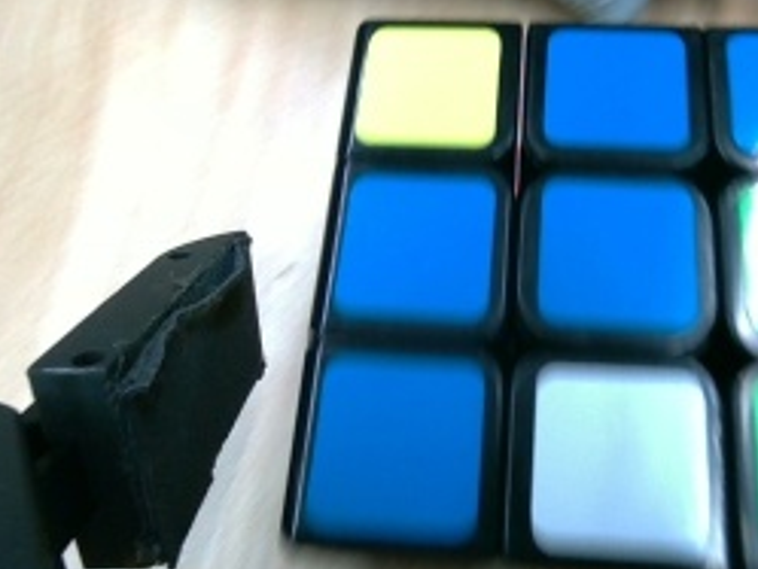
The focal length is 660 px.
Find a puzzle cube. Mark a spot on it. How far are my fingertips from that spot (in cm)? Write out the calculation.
Where the fingertips would meet: pixel (524, 298), depth: about 11.2 cm
Puzzle cube: pixel (619, 287), depth: about 5.6 cm
Forward = object depth - fingertip depth = 5.6 - 11.2 = -5.6 cm
Right of the fingertips: about 0.3 cm
Down from the fingertips: about -0.2 cm
Distance = sqrt(forward^2 + right^2 + down^2) = sqrt((-5.6)^2 + 0.3^2 + (-0.2)^2) = 5.6 cm
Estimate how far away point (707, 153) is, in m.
0.06
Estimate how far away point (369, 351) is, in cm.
5.6
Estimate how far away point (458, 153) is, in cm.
6.2
